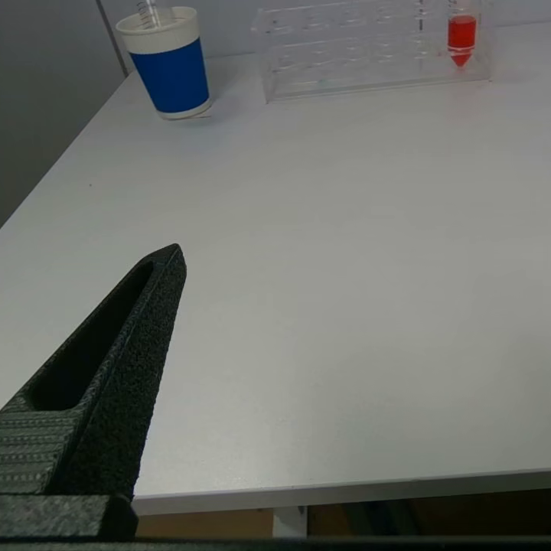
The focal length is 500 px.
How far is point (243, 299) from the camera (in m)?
0.313
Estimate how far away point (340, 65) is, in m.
0.550
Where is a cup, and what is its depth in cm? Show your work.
Pixel: (164, 47)
Endpoints: (138, 70), (203, 58)
Apparent size = √((203 - 138)² + (70 - 58)²) = 66 px
Physical size ≈ 6.5 cm
Depth = focal length × physical size / apparent size = 500 × 6.5 / 66 = 49.2 cm
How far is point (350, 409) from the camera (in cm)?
24.8
